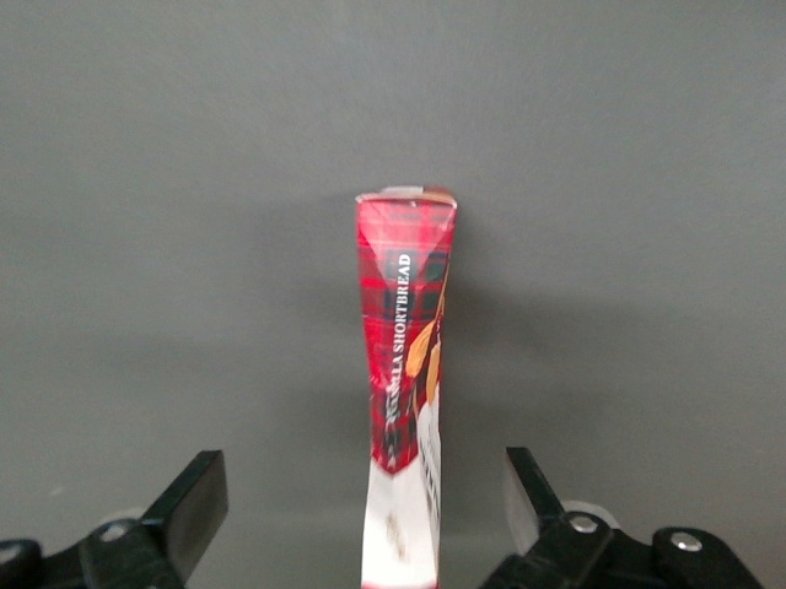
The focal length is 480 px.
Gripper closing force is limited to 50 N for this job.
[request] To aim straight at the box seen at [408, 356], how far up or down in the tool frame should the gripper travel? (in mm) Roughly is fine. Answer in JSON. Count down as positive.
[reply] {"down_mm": -22}
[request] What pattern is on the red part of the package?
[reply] A plaid tartan pattern
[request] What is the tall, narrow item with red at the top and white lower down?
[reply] It is a package of shortbread.
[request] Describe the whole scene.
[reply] A narrow, colourful package is in the middle of the view against a plain grey surface. Two black gripper fingers reach in from the lower left and lower right. Soft shadows fall on the surface around the package.
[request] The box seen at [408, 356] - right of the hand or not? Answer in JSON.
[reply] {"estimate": true}
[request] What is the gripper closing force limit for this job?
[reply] The gripper closing force limit is 50 N.
